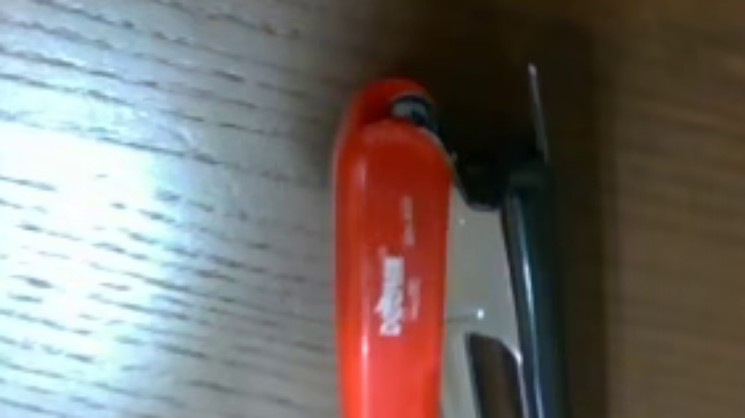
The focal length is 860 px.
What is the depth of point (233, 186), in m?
0.138
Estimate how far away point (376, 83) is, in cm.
12.4
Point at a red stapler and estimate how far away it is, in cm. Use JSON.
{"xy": [442, 218], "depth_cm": 11.3}
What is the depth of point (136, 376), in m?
0.158
